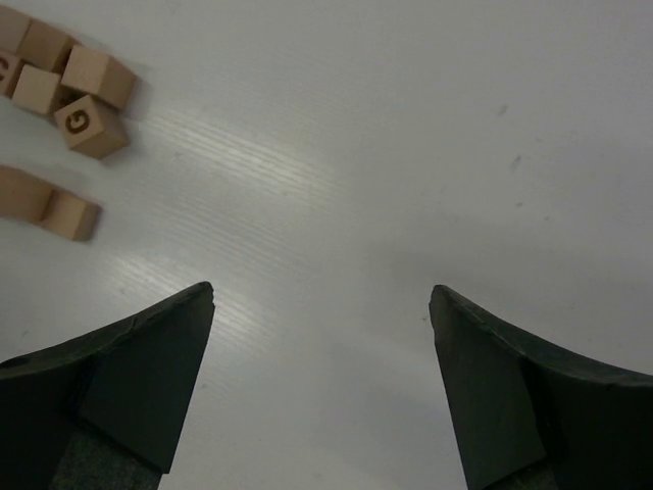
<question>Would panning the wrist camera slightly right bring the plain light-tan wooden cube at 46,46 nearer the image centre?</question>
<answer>no</answer>
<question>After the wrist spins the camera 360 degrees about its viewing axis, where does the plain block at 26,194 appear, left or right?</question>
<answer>left</answer>
